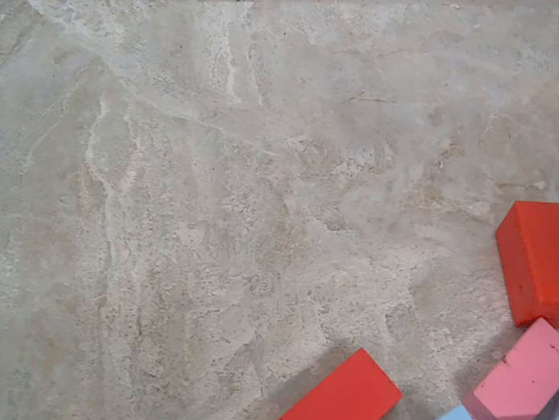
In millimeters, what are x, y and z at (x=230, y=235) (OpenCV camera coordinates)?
(-25, 15, 291)

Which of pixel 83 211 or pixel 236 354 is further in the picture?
pixel 83 211

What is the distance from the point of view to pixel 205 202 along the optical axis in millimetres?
303

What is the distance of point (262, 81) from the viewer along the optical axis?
35.9cm

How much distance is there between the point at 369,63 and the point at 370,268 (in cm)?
15.3

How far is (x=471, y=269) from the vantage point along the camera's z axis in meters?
0.287

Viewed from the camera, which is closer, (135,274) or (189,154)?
(135,274)

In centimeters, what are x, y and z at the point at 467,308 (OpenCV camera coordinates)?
(10.0, 5.0, 27.3)

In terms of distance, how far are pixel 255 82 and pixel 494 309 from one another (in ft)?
0.648

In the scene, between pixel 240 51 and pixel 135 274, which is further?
pixel 240 51

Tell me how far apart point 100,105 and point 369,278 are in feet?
0.605

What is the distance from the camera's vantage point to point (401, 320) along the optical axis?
268mm

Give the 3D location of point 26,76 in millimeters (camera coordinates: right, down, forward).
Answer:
(-146, -70, 349)

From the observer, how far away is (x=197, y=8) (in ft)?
1.302

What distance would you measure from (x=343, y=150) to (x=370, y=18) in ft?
0.403

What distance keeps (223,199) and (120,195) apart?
0.178 feet

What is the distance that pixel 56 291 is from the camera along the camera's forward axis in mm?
269

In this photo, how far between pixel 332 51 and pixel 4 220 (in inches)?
8.78

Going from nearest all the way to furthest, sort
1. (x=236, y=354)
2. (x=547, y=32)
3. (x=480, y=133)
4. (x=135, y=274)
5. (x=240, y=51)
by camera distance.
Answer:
(x=236, y=354)
(x=135, y=274)
(x=480, y=133)
(x=240, y=51)
(x=547, y=32)

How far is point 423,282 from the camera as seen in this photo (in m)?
0.280

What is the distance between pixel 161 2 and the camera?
1.305ft

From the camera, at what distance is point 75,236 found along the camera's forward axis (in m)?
0.287

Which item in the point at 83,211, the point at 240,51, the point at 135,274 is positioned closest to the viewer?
the point at 135,274
